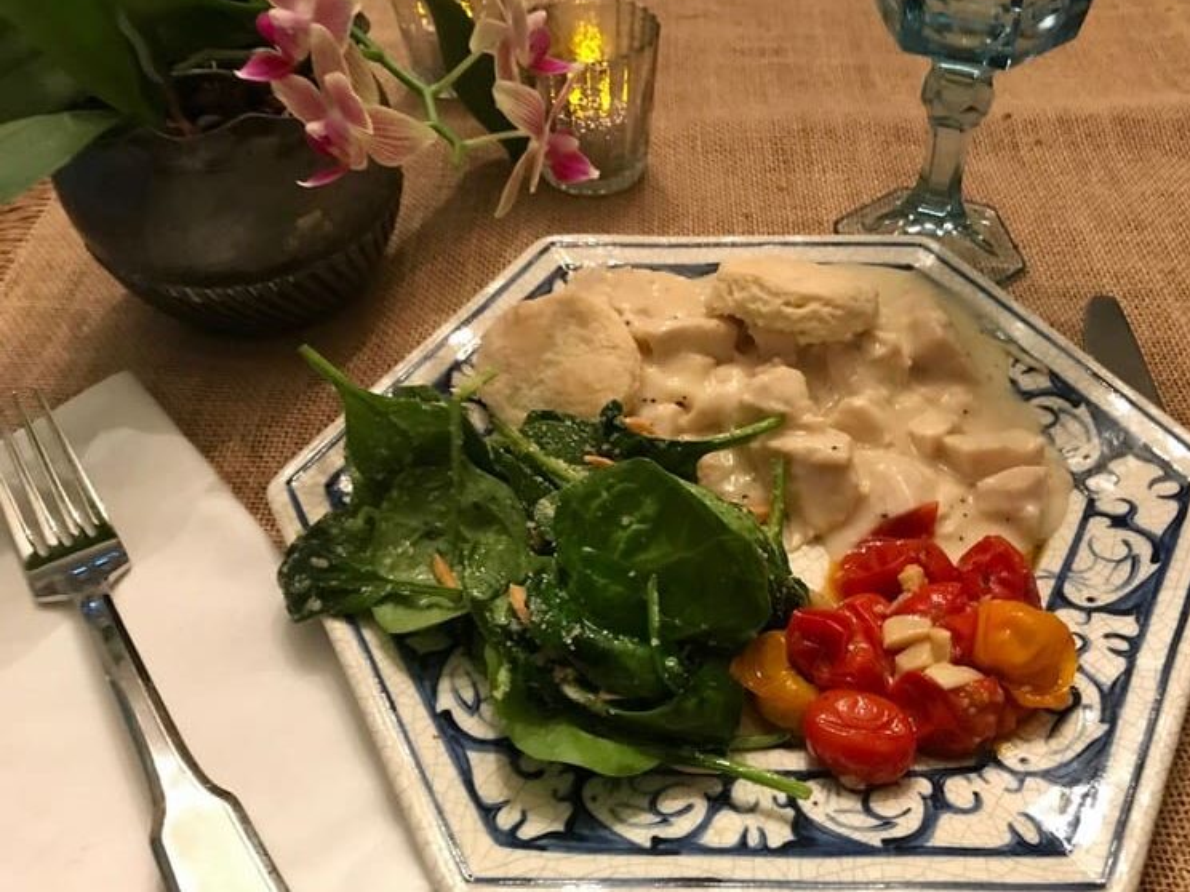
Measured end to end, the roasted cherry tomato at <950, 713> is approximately 3.0cm.
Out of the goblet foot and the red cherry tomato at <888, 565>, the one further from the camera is the goblet foot.
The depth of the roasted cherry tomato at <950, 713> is 40.5cm.
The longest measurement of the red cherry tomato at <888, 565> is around 3.0cm.
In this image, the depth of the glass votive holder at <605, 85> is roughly 60.2cm.
